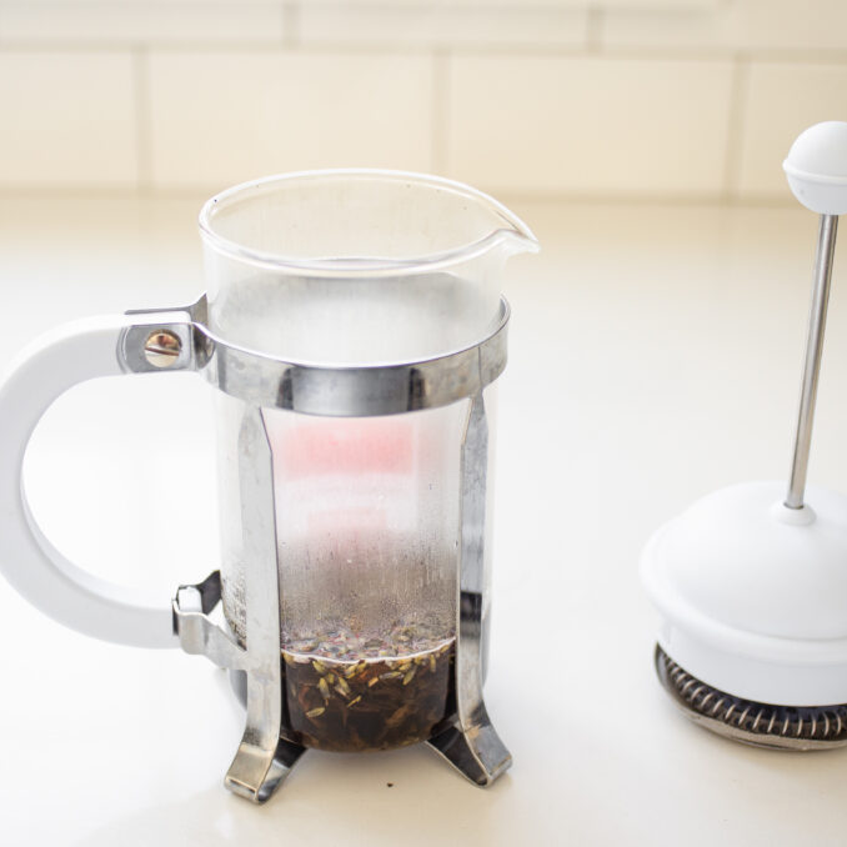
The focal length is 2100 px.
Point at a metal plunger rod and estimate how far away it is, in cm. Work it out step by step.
Position in the image: (813, 359)
Endpoints: (792, 507), (831, 215)
Size in the image = √((831 − 792)² + (507 − 215)²) = 295 px
Actual size ≈ 7.7 cm
Distance = focal length × actual size ÷ size in the image = 2100 × 7.7 ÷ 295 = 54.8 cm
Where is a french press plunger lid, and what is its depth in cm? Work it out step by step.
Position in the image: (788, 551)
Endpoints: (768, 746), (835, 121)
Size in the image = √((835 − 768)² + (746 − 121)²) = 629 px
Actual size ≈ 16.7 cm
Distance = focal length × actual size ÷ size in the image = 2100 × 16.7 ÷ 629 = 55.8 cm
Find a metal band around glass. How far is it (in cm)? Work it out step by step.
Position in the image: (310, 376)
Endpoints: (119, 354), (495, 380)
Size in the image = √((495 − 119)² + (380 − 354)²) = 377 px
Actual size ≈ 9.2 cm
Distance = focal length × actual size ÷ size in the image = 2100 × 9.2 ÷ 377 = 51.2 cm
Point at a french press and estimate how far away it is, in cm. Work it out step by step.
Position in the image: (310, 462)
Endpoints: (270, 795), (331, 170)
Size in the image = √((331 − 270)² + (795 − 170)²) = 628 px
Actual size ≈ 16.0 cm
Distance = focal length × actual size ÷ size in the image = 2100 × 16.0 ÷ 628 = 53.5 cm
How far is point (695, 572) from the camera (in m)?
0.566
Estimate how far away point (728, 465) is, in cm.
72.1
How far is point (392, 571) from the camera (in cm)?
54.2
